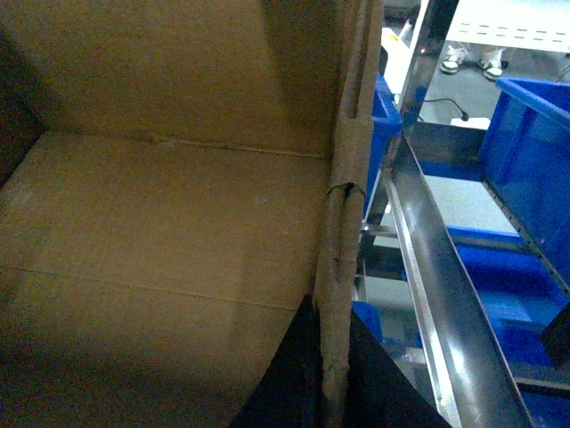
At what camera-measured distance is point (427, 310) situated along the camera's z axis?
0.415 metres

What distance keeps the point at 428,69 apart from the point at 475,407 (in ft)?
1.864

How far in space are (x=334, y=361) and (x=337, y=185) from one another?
0.039m

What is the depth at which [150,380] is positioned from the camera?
235mm

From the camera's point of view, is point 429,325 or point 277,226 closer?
point 277,226

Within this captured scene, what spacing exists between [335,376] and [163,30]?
23.8cm

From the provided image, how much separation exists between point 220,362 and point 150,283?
0.269 ft

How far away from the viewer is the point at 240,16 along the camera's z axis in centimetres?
21.2

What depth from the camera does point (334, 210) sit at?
0.270 feet

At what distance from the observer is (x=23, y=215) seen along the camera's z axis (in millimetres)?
300

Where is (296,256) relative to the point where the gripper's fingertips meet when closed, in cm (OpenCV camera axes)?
(-0.6, 0.3, 16.6)

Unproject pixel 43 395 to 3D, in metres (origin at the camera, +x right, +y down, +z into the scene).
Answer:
(-0.160, 0.112, 0.228)

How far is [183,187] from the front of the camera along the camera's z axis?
0.313m

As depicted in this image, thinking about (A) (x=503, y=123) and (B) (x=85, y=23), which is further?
(A) (x=503, y=123)

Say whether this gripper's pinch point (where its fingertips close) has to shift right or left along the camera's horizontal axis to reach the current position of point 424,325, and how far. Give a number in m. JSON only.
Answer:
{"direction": "right", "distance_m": 0.139}

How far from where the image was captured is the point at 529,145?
56.5 cm

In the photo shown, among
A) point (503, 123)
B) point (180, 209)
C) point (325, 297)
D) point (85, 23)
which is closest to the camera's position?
point (325, 297)

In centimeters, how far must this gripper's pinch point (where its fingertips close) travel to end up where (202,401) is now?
16.9

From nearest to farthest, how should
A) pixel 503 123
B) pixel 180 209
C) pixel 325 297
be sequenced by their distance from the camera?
1. pixel 325 297
2. pixel 180 209
3. pixel 503 123

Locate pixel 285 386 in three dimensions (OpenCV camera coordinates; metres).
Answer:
(-0.001, 0.030, 0.065)

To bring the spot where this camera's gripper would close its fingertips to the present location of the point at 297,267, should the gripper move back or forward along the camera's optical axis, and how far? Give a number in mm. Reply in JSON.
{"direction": "forward", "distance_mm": 157}

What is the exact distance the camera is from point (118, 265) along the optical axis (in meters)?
0.277

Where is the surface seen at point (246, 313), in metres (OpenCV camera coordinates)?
(-0.033, 0.066, 0.257)

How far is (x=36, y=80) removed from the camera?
283 millimetres

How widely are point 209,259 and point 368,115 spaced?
0.209 m

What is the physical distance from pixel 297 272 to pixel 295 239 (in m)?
0.032
